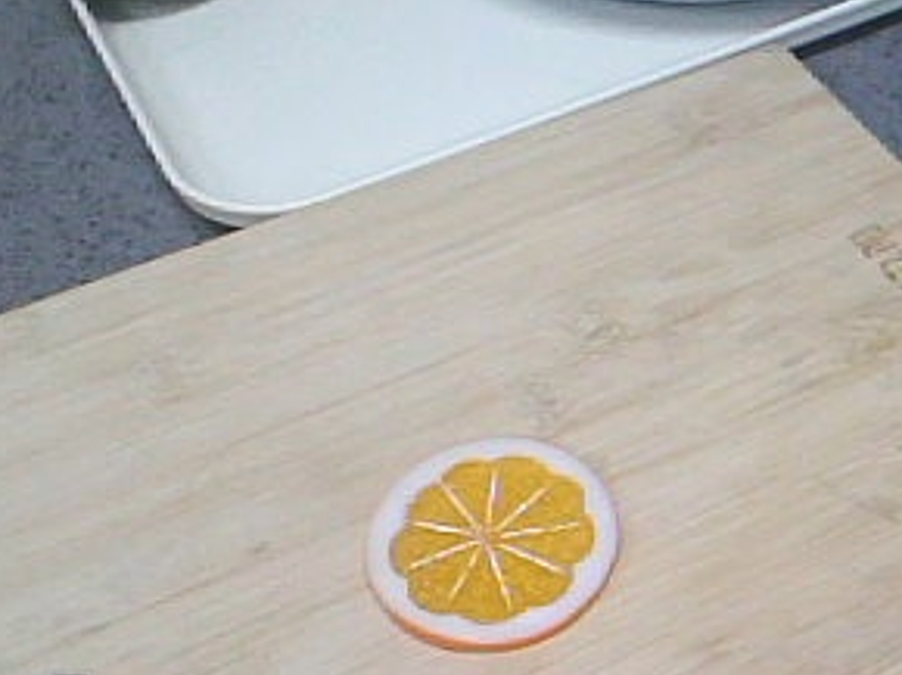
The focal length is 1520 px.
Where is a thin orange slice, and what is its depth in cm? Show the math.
Pixel: (496, 536)
Opposite edges: (368, 544), (617, 544)
Size in the image = 617 - 368 = 249 px
Physical size ≈ 5.7 cm
Distance = focal length * physical size / size in the image = 1520 * 5.7 / 249 = 34.8 cm
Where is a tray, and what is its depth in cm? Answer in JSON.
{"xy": [371, 48], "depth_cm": 49.4}
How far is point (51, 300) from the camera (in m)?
0.40
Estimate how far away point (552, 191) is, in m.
0.43
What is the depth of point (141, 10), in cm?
50.8
